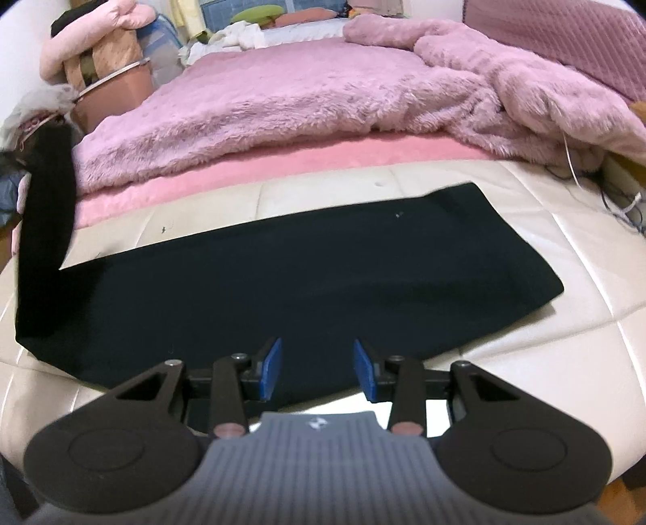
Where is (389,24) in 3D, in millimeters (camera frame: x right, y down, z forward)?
(343, -1190, 1068)

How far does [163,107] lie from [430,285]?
0.954 meters

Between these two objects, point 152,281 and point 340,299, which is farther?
point 152,281

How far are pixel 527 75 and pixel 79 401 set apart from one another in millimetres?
729

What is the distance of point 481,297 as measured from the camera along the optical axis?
235 millimetres

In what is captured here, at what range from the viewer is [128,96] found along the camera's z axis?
1412 millimetres

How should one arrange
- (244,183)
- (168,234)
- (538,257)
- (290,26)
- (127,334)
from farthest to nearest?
(290,26) > (244,183) > (168,234) > (127,334) > (538,257)

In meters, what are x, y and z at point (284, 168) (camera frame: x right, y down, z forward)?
(-0.054, -0.167, 0.469)

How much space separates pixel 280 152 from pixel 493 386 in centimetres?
49.0

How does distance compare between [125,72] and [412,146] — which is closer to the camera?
[412,146]

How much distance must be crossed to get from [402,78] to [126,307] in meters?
0.558

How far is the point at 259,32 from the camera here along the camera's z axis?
5.383 feet

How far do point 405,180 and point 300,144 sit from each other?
0.667ft

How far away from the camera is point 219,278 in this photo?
0.971 feet

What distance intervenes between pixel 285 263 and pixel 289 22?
8.043 feet

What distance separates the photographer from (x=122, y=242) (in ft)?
1.355

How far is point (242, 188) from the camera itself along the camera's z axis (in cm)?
44.4

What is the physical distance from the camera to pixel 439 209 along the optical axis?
12.51 inches

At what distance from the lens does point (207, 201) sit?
1.434ft

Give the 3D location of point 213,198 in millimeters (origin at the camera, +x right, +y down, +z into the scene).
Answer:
(-161, -114, 439)

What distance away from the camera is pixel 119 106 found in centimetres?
143.6

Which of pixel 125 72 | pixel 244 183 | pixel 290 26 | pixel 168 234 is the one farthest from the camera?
pixel 290 26
